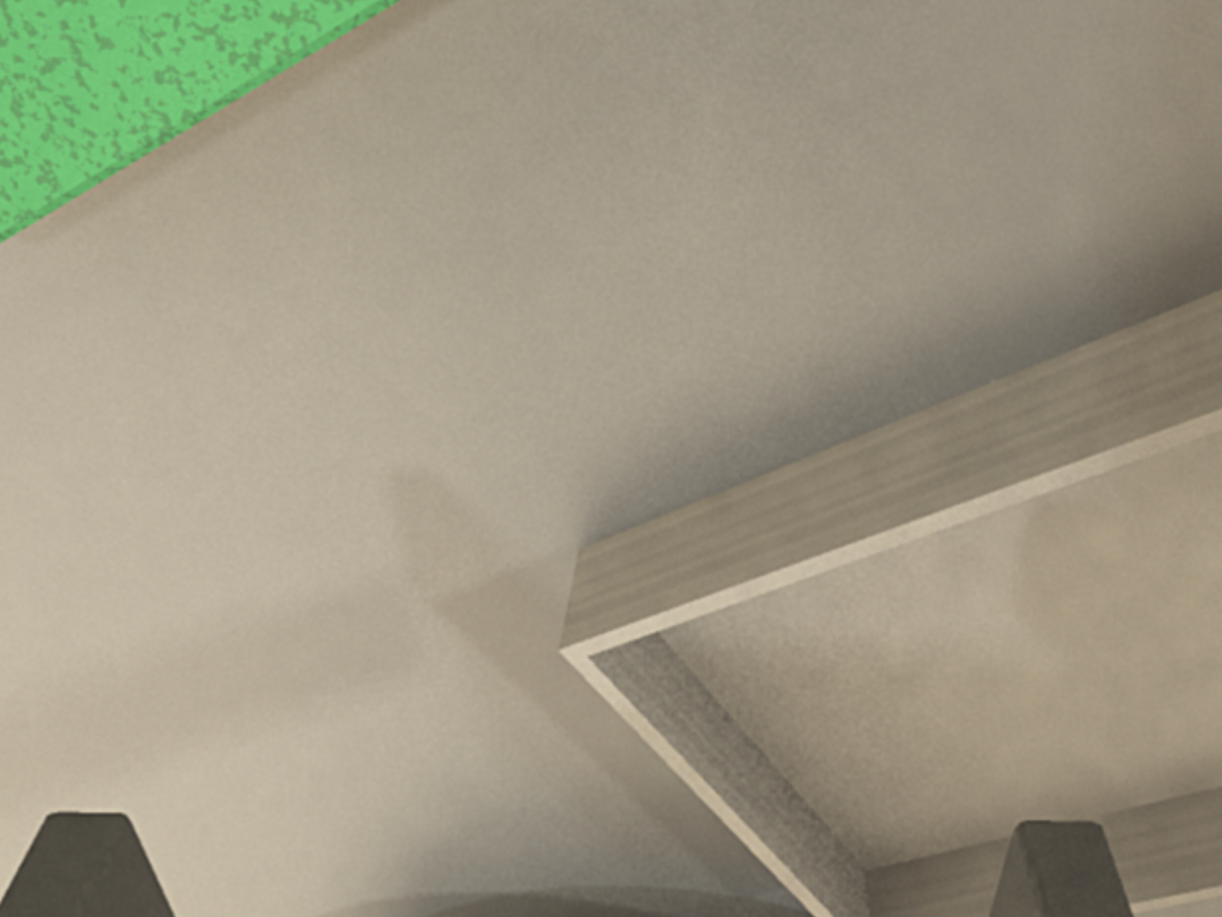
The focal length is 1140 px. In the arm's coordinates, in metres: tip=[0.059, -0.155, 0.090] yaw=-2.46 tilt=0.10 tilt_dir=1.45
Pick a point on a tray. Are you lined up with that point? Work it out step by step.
Tray: pixel (1029, 624)
Spot straight below the gripper: (646, 417)
Error right in the image ≈ 0.059 m
Error up in the image ≈ -0.035 m
Image right, in the arm's axes = (cos(yaw), sin(yaw)) = (cos(-2.46), sin(-2.46)) = (-0.777, -0.630)
Image up, in the arm's axes = (-sin(yaw), cos(yaw)) = (0.630, -0.777)
Move = error right * image right + error up * image up = 0.059 * (-0.777, -0.630) + (-0.035) * (0.630, -0.777) = (-0.068, -0.010) m
New position = tip + move = (0.059, -0.155) + (-0.068, -0.010) = (-0.009, -0.165) m
Length of the move = sqrt((-0.068)^2 + (-0.010)^2) = 0.069 m
Lined up (within 0.02 m)? 0.069 >= 0.02, so no
